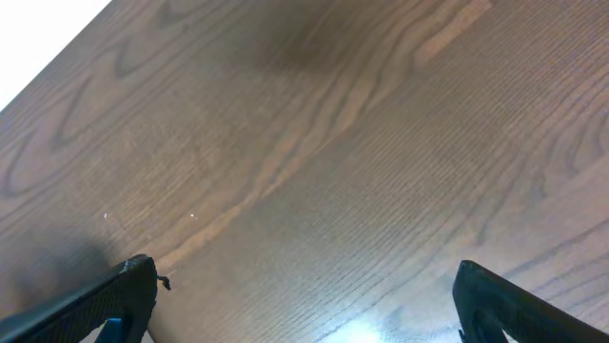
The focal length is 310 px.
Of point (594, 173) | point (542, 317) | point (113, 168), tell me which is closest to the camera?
point (542, 317)

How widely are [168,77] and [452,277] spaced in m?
0.404

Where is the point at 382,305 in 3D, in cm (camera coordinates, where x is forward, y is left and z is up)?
(32.1, -8.4, -14.1)

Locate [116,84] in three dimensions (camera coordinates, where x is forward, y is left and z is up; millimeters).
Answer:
(411, 248, 115)

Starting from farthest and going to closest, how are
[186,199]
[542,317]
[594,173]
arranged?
1. [186,199]
2. [594,173]
3. [542,317]

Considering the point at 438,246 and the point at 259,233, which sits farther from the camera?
the point at 259,233

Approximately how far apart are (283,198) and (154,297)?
0.840 feet

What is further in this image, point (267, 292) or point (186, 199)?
point (186, 199)

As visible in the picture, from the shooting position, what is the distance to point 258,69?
0.371m

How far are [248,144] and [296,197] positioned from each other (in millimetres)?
85

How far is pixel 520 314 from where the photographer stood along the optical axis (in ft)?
0.219

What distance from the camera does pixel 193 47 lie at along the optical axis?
391mm

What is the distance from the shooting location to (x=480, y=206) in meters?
0.308

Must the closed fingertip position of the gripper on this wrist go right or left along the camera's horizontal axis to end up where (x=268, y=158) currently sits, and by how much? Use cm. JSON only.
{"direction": "left", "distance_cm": 3.8}

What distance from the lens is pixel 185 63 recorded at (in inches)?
15.44

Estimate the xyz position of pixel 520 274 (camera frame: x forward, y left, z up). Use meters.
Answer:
(0.296, -0.212, -0.101)

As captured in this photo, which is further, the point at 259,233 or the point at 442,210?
the point at 259,233

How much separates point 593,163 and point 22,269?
27.09 inches

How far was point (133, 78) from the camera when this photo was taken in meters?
0.406

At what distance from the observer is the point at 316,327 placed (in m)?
0.333

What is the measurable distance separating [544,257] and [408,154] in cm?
16.0

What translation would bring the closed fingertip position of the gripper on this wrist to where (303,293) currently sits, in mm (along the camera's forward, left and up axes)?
(244, -2, -101)

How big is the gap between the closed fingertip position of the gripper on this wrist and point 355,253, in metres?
0.249

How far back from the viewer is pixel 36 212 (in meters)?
0.422

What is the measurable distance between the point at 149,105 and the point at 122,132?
0.053 meters

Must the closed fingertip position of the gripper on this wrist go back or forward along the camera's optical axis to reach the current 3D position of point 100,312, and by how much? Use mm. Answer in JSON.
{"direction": "back", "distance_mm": 23}

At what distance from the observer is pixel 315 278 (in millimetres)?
337
